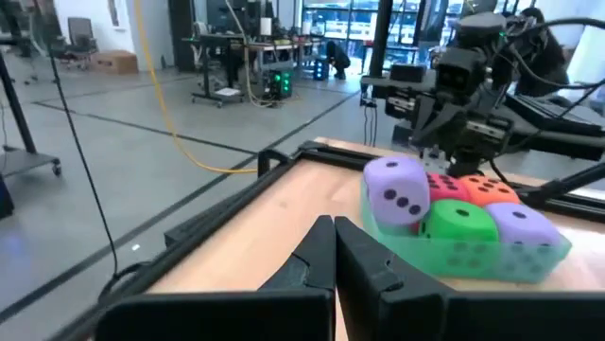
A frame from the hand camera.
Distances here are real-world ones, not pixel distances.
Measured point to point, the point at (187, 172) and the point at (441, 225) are two hundred twenty-nine centimetres apart.
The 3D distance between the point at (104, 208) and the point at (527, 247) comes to two hundred fifteen centimetres.
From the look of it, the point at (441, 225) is forty centimetres from the camera.
